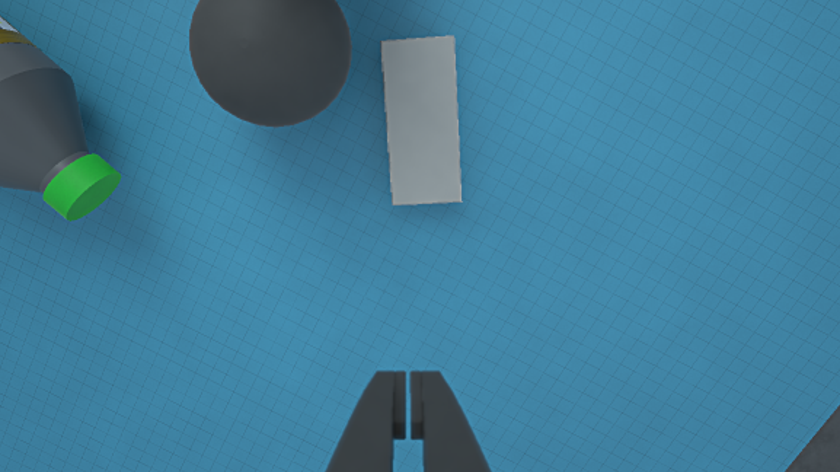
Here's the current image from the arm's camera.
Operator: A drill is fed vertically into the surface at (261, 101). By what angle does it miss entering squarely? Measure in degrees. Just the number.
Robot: 40
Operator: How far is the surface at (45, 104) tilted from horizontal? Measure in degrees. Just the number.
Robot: 75
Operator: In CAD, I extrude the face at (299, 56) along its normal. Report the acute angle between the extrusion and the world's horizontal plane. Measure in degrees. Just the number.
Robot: 54
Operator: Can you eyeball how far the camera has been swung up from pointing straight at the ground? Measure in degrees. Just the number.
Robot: 17
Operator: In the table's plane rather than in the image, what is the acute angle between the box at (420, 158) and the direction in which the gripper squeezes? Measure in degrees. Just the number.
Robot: 86
